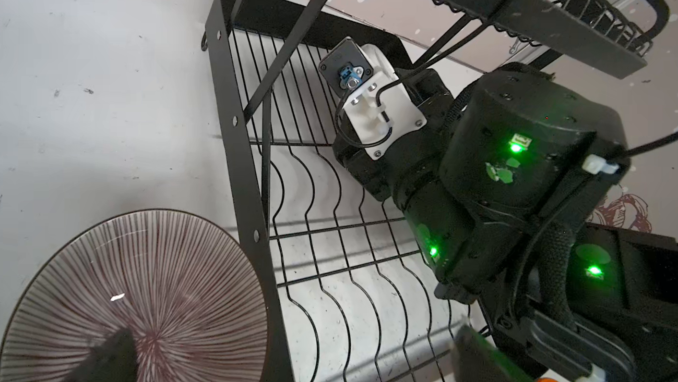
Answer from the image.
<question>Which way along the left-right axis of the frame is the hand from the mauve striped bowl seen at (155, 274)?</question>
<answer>right</answer>
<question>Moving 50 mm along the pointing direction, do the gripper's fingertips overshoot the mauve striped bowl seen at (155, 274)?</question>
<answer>no</answer>
